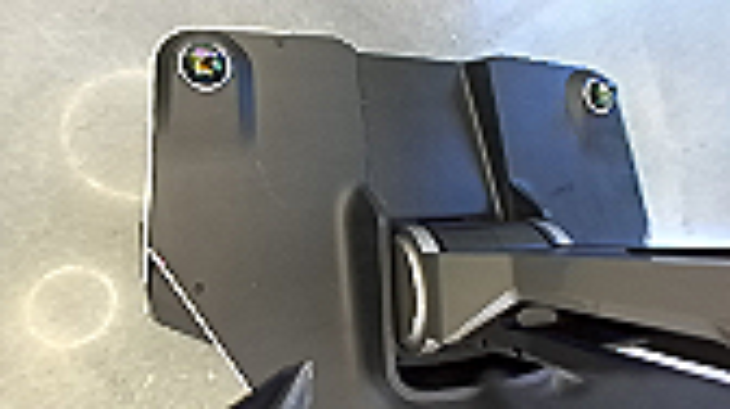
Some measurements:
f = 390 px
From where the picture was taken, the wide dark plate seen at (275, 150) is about 0.43 metres away.
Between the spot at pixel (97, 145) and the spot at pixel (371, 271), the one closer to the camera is the spot at pixel (371, 271).
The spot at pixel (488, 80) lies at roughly 0.55 metres from the camera.
